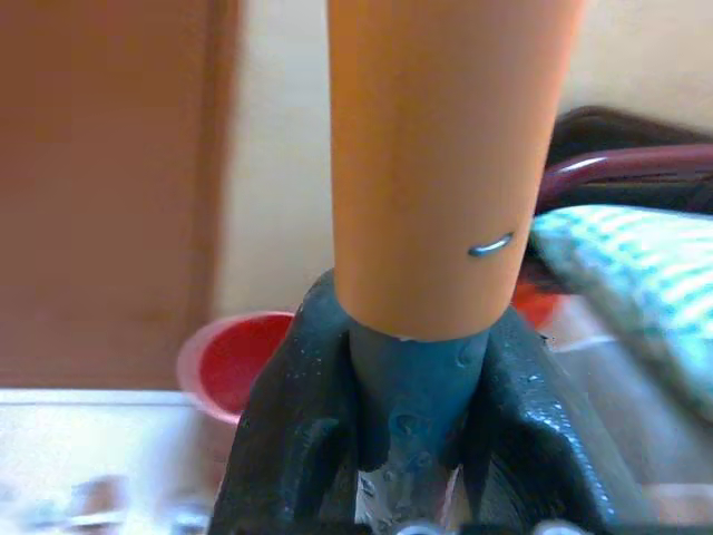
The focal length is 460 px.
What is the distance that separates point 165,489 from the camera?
0.855 m

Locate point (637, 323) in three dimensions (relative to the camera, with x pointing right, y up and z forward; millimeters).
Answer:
(332, -69, 543)

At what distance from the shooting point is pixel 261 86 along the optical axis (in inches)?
27.29

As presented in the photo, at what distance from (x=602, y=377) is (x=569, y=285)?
0.143 metres

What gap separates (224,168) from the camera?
2.532ft

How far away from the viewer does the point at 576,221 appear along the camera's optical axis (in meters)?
0.672

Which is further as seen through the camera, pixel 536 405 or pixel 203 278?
pixel 203 278

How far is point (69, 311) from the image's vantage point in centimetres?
86.0

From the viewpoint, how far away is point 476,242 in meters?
0.060

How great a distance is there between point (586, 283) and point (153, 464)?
2.783 feet

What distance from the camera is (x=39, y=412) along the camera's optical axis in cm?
90.6

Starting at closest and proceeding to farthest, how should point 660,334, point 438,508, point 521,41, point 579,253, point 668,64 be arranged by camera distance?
point 521,41, point 438,508, point 660,334, point 579,253, point 668,64

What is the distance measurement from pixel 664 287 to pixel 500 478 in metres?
0.593

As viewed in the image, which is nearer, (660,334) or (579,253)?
(660,334)

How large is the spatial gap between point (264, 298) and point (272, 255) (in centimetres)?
10.9

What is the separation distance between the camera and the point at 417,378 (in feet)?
0.204

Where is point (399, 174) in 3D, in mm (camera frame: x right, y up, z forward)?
(5, 11, 57)

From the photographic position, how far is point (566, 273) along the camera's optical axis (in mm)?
666

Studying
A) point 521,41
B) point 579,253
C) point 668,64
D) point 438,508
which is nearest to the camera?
point 521,41

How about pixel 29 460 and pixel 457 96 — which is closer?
pixel 457 96

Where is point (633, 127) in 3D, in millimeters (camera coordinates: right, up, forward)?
(529, 270, 878)

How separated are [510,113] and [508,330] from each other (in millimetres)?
32

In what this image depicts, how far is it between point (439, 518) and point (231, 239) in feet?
2.672
